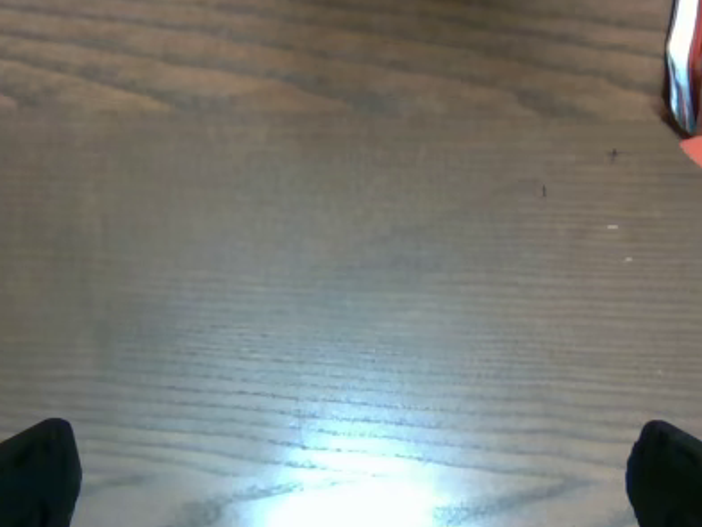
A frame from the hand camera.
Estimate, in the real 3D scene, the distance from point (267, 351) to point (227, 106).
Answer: 4.7 inches
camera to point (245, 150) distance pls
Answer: 10.9 inches
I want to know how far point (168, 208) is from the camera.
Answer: 10.9 inches
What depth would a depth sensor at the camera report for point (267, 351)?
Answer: 11.2 inches
